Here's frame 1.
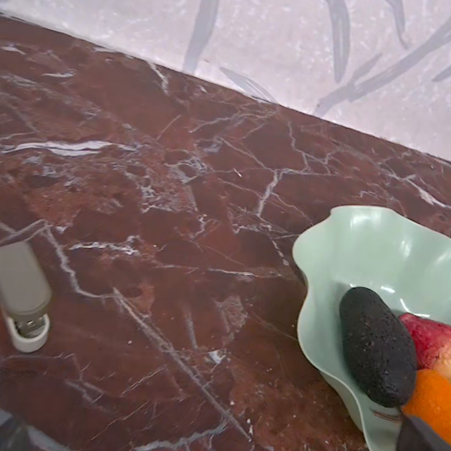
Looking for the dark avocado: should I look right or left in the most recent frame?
right
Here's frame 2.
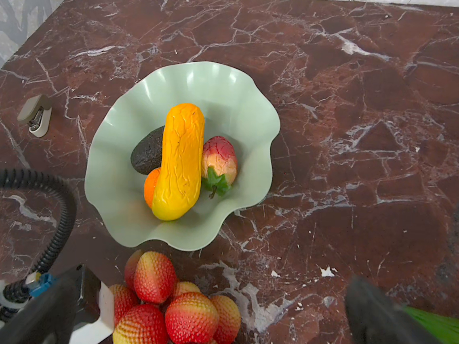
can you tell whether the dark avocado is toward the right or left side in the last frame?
left
